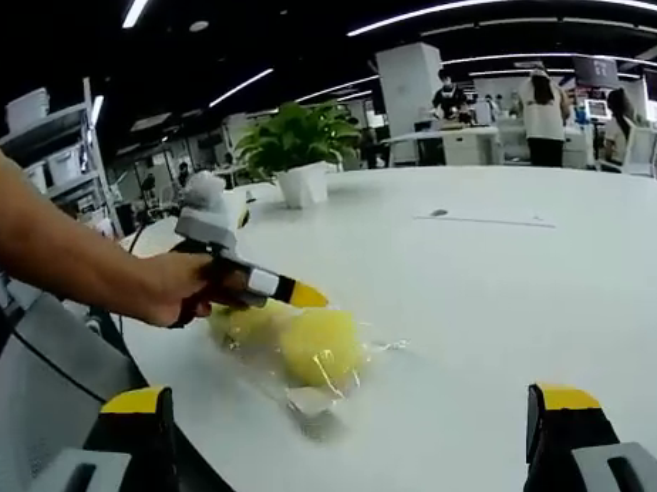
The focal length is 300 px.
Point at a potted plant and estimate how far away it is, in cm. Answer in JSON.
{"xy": [286, 150], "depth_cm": 80.0}
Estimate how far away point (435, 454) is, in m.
0.176
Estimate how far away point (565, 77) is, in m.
4.095
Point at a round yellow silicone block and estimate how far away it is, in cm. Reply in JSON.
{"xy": [322, 349], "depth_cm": 25.4}
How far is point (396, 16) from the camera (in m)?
3.093
